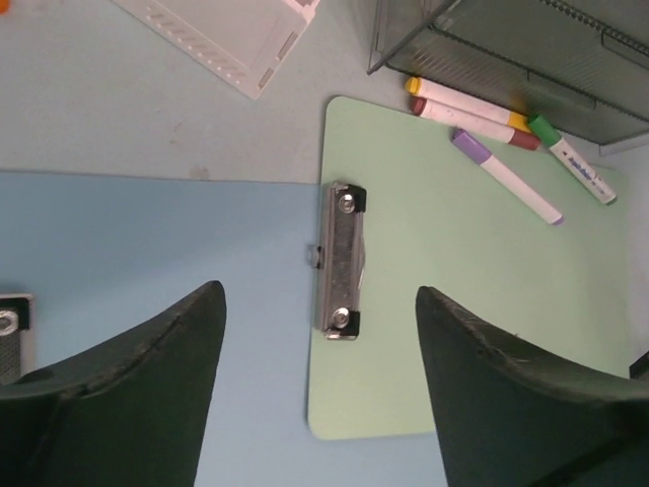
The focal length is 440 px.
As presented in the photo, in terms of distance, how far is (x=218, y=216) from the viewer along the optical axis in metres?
0.252

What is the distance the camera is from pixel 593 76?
0.285 m

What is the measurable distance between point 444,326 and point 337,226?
0.170 meters

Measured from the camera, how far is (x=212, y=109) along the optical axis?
0.843ft

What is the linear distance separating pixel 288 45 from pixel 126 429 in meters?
0.186

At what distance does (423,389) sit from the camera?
0.298 m

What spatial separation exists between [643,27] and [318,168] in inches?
7.70

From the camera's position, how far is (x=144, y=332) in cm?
10.3

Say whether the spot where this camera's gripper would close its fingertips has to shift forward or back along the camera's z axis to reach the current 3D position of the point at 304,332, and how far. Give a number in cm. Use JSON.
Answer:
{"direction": "forward", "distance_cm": 11.7}

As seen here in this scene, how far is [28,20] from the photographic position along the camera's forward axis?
0.221m

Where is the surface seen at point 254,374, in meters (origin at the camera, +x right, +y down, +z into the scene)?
(-0.041, 0.076, 0.251)

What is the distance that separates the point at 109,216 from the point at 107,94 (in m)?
0.067

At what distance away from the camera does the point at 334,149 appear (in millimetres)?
285

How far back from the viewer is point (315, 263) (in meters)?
0.270

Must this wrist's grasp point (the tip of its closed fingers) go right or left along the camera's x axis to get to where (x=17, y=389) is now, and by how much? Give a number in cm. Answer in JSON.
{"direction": "left", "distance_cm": 4.7}

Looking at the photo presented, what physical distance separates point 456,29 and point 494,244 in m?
0.159

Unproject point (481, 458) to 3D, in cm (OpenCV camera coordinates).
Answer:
(3.1, 4.3, 8.6)

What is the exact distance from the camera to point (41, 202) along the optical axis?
216 mm

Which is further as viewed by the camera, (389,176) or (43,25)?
(389,176)

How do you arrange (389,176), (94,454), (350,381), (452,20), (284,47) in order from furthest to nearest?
(389,176)
(350,381)
(452,20)
(284,47)
(94,454)

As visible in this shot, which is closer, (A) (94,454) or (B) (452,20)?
(A) (94,454)

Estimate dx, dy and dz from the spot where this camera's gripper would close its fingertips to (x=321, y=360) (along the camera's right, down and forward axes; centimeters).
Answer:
(0.1, 5.4, 11.9)

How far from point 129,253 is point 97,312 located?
0.034 m

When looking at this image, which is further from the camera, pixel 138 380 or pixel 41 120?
pixel 41 120

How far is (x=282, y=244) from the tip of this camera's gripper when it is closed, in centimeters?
12.0

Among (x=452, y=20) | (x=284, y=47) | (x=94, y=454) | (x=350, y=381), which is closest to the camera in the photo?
(x=94, y=454)

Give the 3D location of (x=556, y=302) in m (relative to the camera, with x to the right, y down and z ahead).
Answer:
(0.192, 0.049, 0.359)
